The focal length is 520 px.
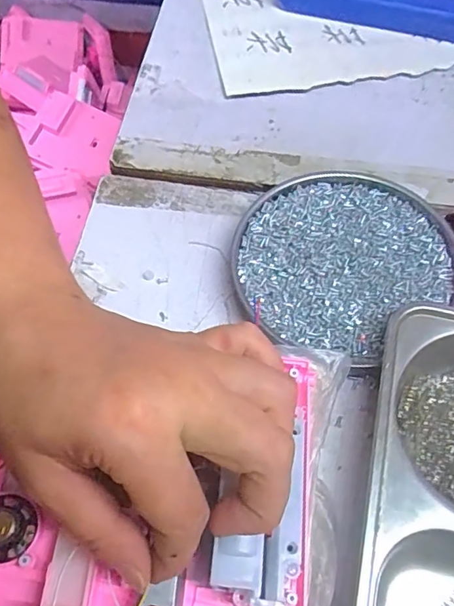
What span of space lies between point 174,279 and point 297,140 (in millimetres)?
142

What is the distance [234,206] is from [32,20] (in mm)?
987

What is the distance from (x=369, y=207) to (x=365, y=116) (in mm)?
100

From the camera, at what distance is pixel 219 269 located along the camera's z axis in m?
0.337

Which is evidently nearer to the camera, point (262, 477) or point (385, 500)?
point (262, 477)

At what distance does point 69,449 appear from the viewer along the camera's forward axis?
0.571 feet

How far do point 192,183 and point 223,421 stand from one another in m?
0.234

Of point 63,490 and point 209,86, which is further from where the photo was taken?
point 209,86

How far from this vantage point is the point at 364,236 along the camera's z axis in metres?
0.335

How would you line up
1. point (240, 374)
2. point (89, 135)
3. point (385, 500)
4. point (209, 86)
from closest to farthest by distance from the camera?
point (240, 374) < point (385, 500) < point (209, 86) < point (89, 135)

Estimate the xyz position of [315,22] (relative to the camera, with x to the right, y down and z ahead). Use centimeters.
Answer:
(7.6, -23.8, 46.5)

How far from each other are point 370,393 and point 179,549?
0.521 feet

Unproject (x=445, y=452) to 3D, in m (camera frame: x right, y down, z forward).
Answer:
(0.111, 0.076, 0.260)

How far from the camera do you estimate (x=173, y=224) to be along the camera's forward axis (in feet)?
1.179

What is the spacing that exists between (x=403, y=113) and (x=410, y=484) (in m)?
0.285

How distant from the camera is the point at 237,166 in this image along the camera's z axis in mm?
374

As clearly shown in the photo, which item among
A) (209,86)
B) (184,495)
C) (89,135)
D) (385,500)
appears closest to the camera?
(184,495)

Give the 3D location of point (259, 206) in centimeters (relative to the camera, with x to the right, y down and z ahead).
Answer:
(2.1, -6.1, 33.8)

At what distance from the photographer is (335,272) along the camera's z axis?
32.6 centimetres

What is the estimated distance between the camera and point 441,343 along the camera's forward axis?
0.295 metres

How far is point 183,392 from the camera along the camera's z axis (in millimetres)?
180

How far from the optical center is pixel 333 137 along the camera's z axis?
38.8 cm

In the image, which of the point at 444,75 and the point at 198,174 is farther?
the point at 444,75
